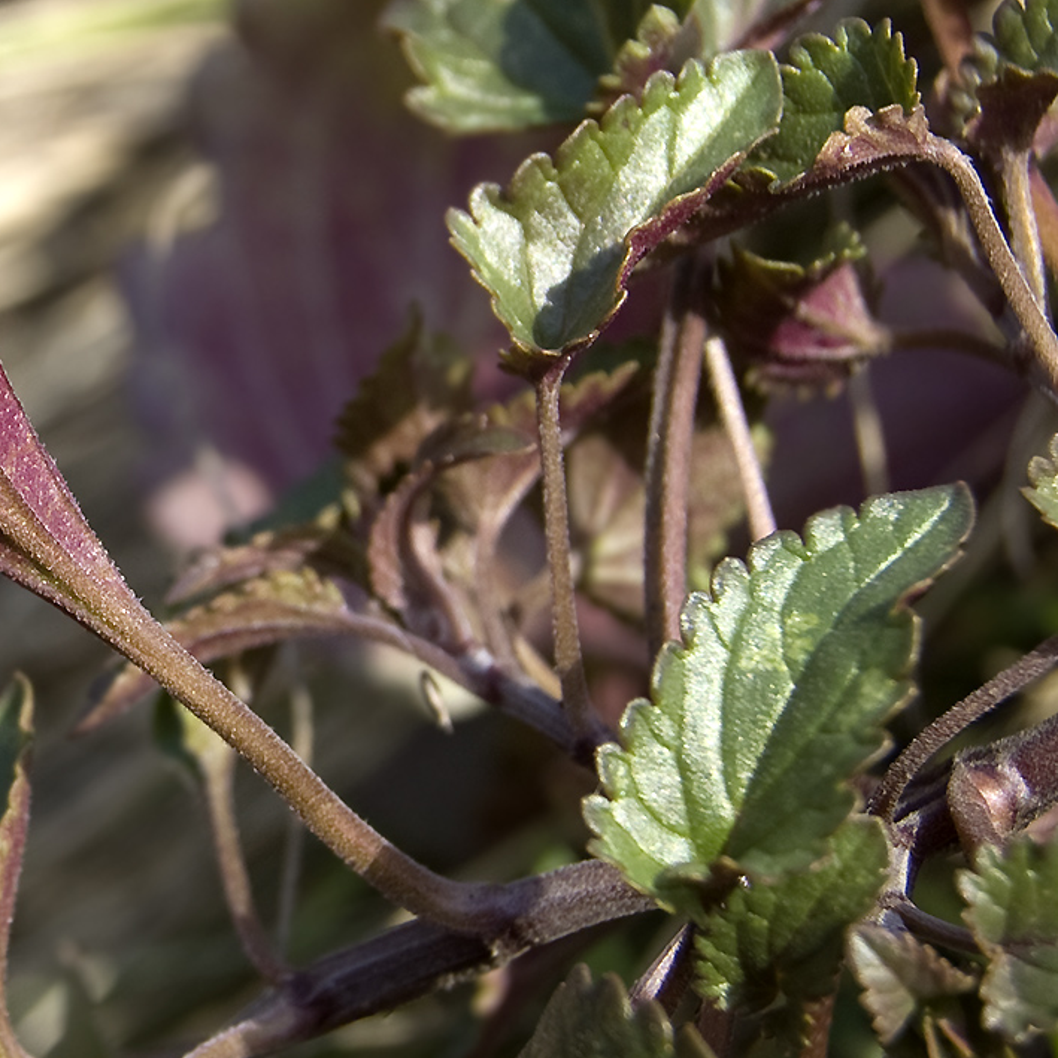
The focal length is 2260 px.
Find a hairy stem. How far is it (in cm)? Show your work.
Position in the image: (297, 778)
Endpoints: (103, 611), (487, 930)
Apparent size = √((487 - 103)² + (930 - 611)²) = 499 px
Actual size ≈ 1.5 cm
Depth = focal length · actual size / apparent size = 2260 · 1.5 / 499 = 6.8 cm
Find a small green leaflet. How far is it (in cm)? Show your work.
Position in the image: (773, 702)
Endpoints: (634, 885), (957, 484)
Apparent size = √((957 - 634)² + (885 - 484)²) = 515 px
Actual size ≈ 1.5 cm
Depth = focal length · actual size / apparent size = 2260 · 1.5 / 515 = 6.6 cm
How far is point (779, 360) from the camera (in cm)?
8.1
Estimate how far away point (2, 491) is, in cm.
6.6
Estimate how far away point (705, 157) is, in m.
0.068
